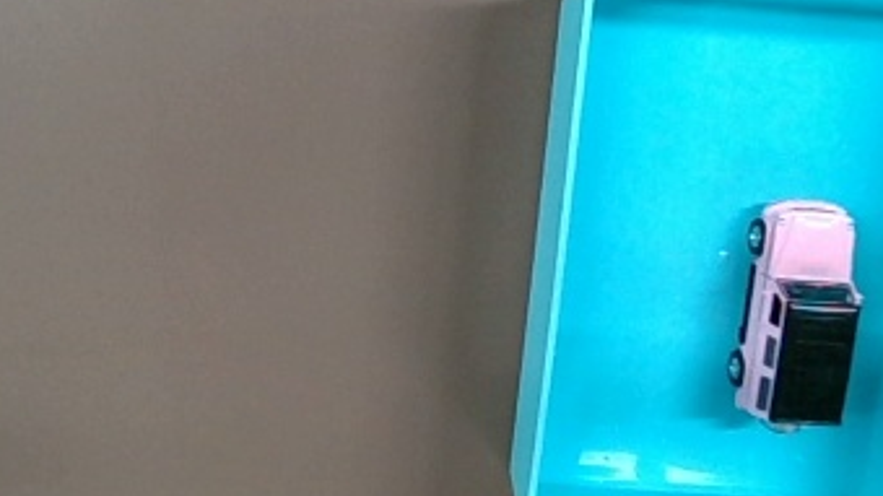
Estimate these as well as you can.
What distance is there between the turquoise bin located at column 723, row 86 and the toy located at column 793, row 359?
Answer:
The distance separating the turquoise bin located at column 723, row 86 and the toy located at column 793, row 359 is roughly 15 centimetres.
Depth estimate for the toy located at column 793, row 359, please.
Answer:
Looking through the camera, the toy located at column 793, row 359 is about 54 centimetres away.
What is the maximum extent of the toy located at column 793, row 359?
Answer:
The longest visible dimension of the toy located at column 793, row 359 is 13 centimetres.
